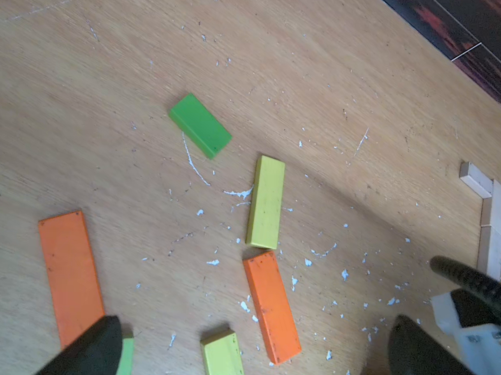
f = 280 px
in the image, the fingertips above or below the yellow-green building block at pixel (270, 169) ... Below.
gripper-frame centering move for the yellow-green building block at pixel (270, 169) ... Right by 0.9 inches, then down by 1.6 inches.
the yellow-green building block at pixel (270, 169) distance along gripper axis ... 7.9 inches.
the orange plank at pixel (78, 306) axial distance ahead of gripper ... 2.9 inches.
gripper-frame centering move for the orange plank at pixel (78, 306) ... Left by 4.8 inches, then down by 3.2 inches.
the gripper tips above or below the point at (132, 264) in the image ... Below.
